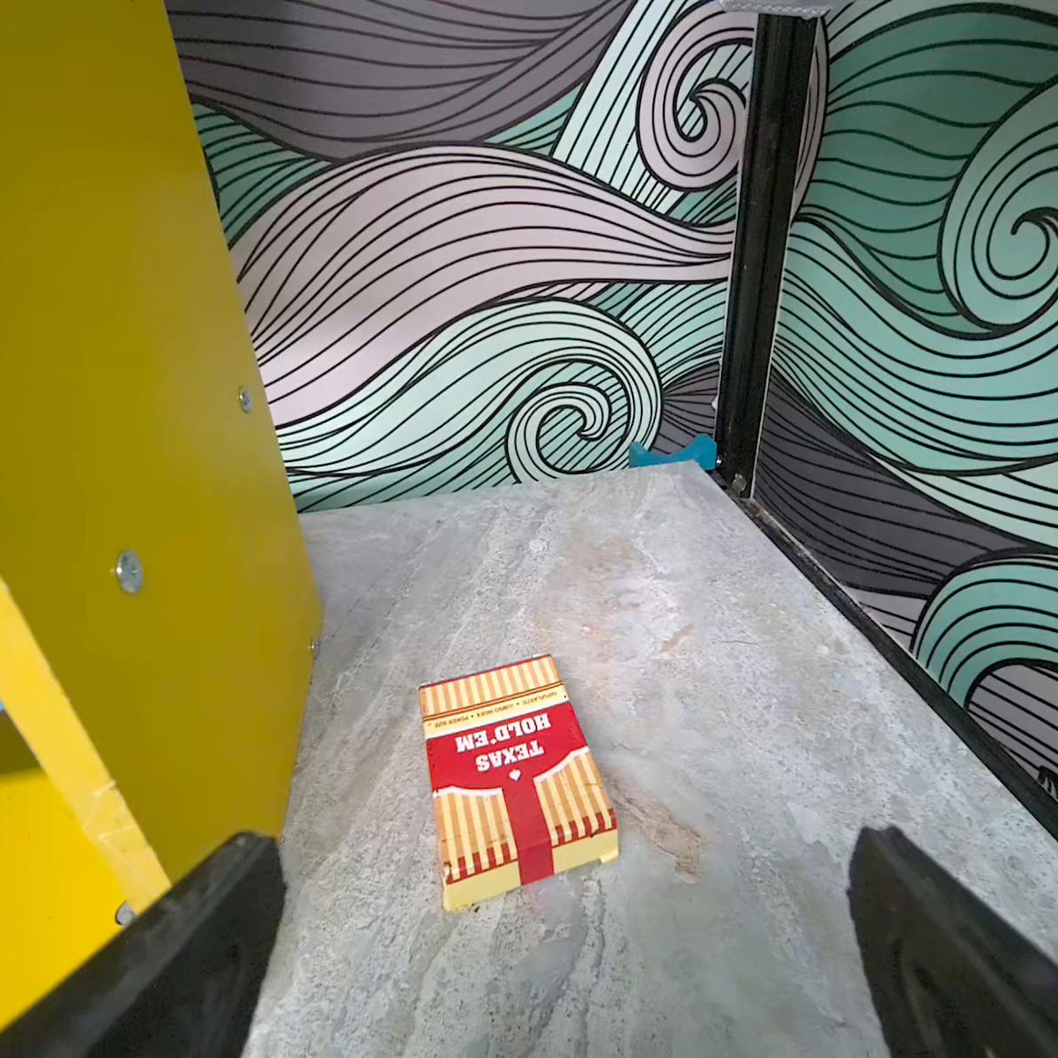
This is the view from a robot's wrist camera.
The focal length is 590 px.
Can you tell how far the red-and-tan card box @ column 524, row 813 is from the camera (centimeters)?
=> It's about 22.3 centimeters away.
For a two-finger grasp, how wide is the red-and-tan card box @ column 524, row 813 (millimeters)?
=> About 64 millimeters, judging by the image.
